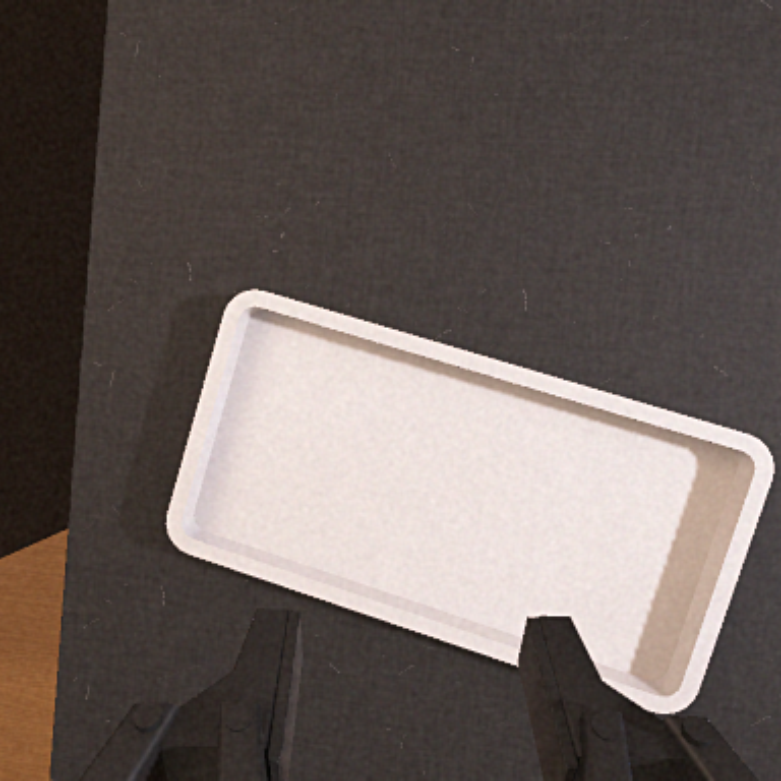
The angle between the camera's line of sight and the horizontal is 86°.
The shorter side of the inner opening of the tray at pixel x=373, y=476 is 13 cm.
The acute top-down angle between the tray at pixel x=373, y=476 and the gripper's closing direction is 15°.
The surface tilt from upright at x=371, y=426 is 90°.
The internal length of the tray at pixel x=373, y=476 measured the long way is 27 cm.
